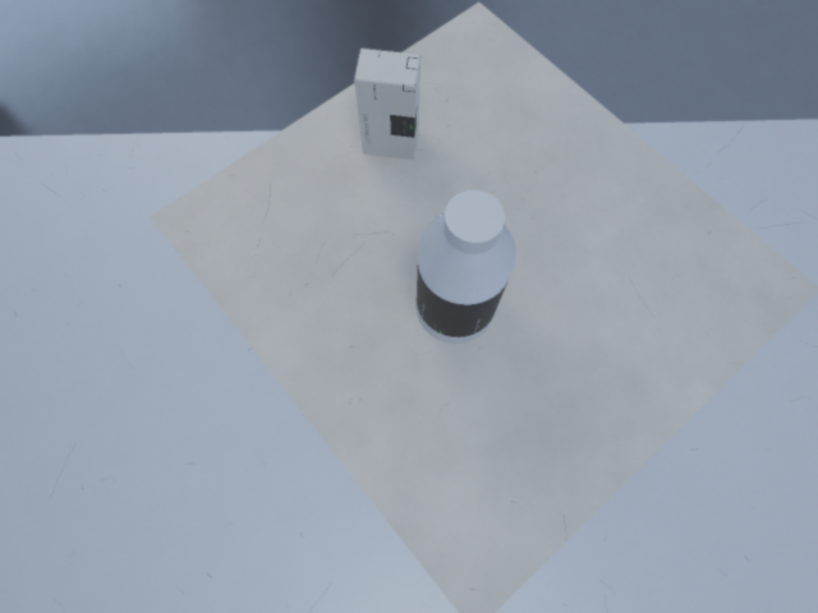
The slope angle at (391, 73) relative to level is 0 deg.
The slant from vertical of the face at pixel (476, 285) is 30 deg.
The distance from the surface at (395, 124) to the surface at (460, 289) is 0.163 m.
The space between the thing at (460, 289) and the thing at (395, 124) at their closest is 0.098 m.
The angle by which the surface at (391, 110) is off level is 90 deg.
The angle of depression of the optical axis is 69 deg.
